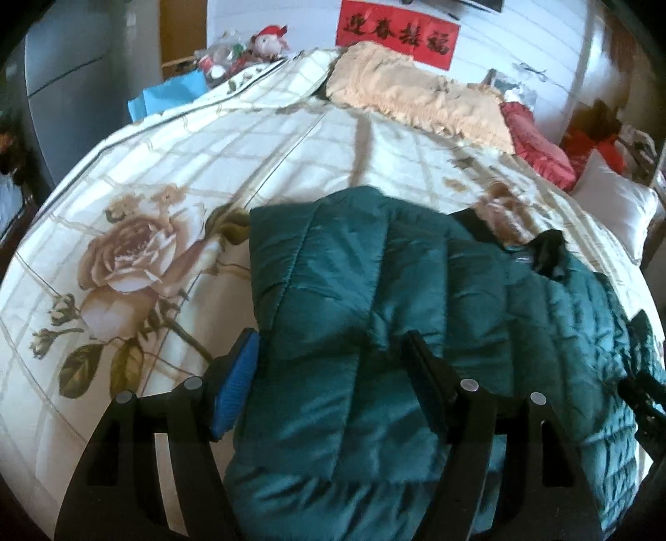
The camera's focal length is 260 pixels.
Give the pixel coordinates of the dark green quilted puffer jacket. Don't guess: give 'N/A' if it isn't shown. [374, 316]
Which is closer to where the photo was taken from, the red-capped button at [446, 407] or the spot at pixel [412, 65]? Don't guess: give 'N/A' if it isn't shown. N/A
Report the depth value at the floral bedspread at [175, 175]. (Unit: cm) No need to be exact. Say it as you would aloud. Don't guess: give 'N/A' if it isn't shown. twenty-nine centimetres
